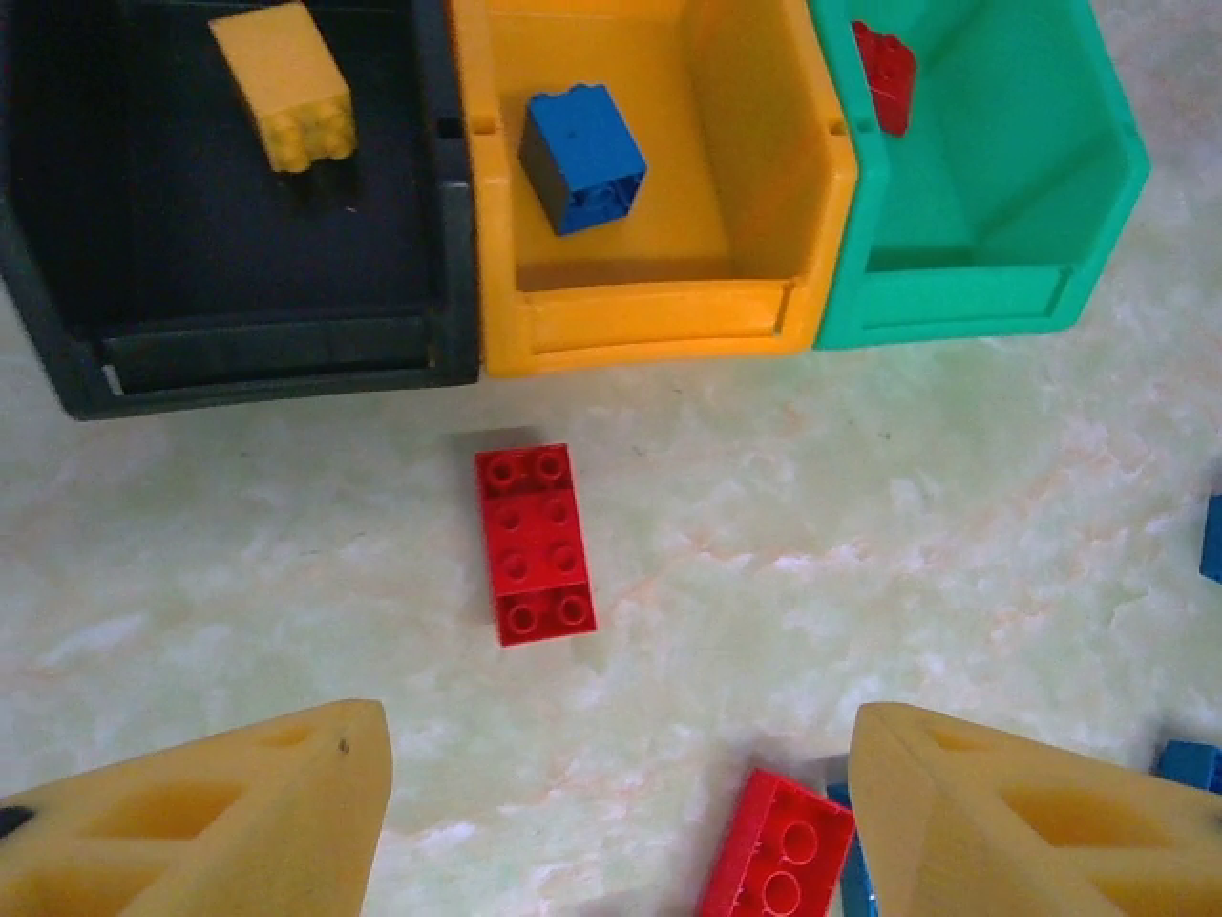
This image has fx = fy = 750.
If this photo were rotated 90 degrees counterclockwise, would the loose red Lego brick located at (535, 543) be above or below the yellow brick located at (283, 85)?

above

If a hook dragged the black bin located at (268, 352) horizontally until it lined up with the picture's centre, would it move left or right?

right

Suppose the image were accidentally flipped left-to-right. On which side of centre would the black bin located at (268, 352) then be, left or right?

right

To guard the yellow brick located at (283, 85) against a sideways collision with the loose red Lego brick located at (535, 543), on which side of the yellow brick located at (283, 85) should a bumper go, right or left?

right

